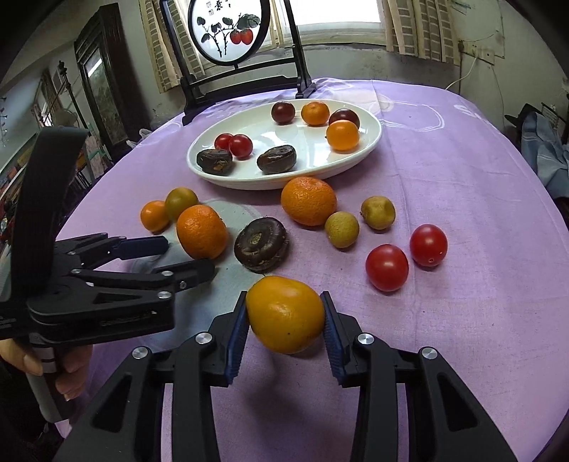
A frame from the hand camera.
Query: For my lab report, what is the width of the small yellow-orange citrus, in cm? Leave out the unit.
Result: 3.7
Query: Estimate the camera's range to the purple tablecloth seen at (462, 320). (Unit: cm) Leave out the unit.
Result: 10.1
